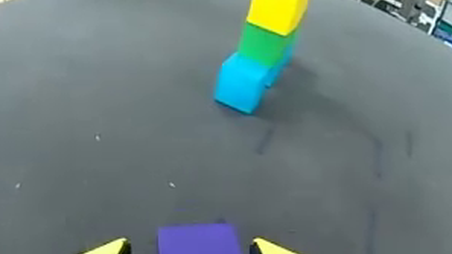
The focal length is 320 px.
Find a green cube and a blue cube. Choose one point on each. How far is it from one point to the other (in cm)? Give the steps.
Green cube: at (261, 46), depth ≈ 22.2 cm
Blue cube: at (241, 85), depth ≈ 22.3 cm
Gap across the image ≈ 3.2 cm
Depth gap = 22.3 - 22.2 = 0.1 cm
Total distance = sqrt(gap across the image^2 + depth gap^2) = sqrt(3.2^2 + 0.1^2) = 3.2 cm
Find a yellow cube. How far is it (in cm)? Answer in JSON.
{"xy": [277, 8], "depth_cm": 20.2}
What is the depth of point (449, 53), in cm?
51.4
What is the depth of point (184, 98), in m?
0.237
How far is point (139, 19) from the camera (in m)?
0.343
